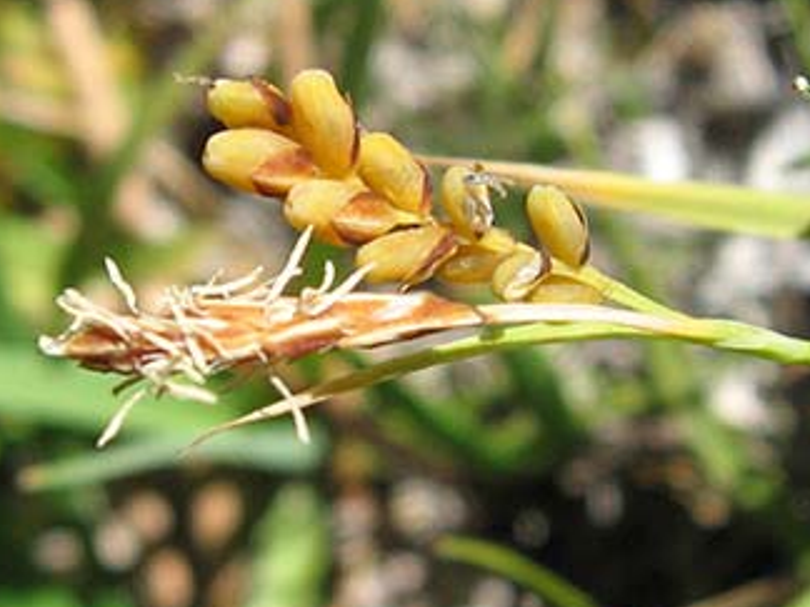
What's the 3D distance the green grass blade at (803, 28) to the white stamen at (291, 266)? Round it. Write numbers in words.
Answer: four centimetres
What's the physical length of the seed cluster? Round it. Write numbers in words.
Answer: one centimetre
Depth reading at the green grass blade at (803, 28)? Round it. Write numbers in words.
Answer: nine centimetres
